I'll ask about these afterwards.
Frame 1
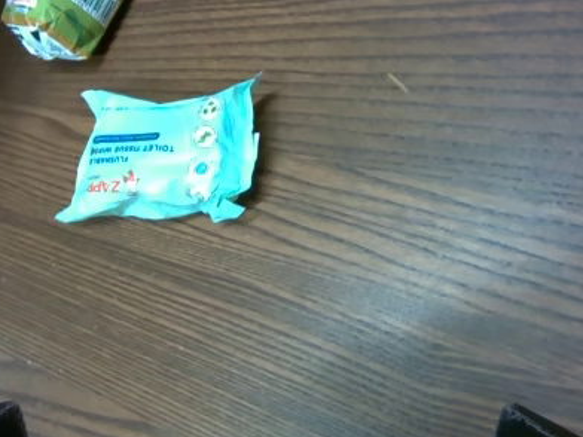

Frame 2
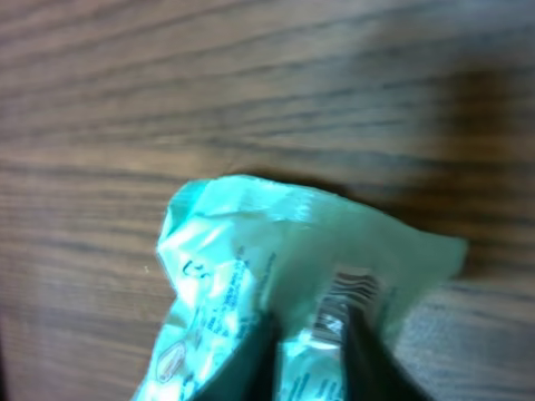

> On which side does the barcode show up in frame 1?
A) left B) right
A)
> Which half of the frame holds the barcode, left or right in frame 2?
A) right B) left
A)
